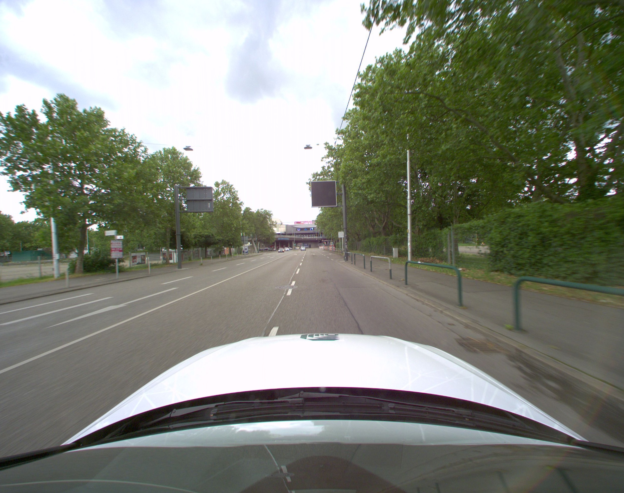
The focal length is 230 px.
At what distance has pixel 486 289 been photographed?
6814 millimetres

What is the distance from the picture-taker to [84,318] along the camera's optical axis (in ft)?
18.7

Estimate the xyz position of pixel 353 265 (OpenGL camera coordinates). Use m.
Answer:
(2.75, -1.48, -17.44)

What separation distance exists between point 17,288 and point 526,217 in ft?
72.2

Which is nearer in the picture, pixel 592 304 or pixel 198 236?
pixel 592 304

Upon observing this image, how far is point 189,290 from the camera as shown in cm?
917

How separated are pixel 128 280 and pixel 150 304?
10.4 meters

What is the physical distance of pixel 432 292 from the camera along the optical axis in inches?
269

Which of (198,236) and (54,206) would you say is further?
(198,236)

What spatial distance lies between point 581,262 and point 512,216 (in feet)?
8.34

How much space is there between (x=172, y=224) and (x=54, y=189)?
9.60m

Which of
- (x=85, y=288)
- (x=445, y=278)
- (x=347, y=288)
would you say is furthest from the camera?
(x=85, y=288)

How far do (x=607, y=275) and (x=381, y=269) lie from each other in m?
8.70

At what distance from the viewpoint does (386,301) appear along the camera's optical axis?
647 centimetres

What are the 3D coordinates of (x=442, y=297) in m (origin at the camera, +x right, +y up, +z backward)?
(3.33, -1.38, -6.19)

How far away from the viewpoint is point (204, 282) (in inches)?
455

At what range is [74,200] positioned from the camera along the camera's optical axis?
556 inches

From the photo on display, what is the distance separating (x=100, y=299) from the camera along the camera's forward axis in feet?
27.3

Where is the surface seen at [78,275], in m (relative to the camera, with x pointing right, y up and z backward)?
(-16.27, -2.07, -15.96)

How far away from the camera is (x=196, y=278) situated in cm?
1352

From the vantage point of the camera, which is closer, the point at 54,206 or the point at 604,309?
the point at 604,309

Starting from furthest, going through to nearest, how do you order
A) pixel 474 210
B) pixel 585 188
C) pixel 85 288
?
pixel 474 210
pixel 85 288
pixel 585 188

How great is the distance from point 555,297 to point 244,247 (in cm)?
5011
